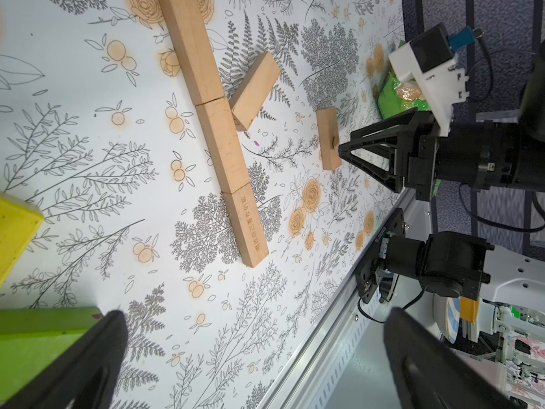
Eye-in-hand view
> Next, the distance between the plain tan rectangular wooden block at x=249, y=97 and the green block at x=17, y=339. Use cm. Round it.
Approx. 21 cm
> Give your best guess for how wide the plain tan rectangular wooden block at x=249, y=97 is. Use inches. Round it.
Approx. 1 in
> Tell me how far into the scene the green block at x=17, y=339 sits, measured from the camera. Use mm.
Approx. 127 mm
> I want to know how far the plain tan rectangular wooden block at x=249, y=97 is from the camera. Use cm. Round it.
Approx. 24 cm
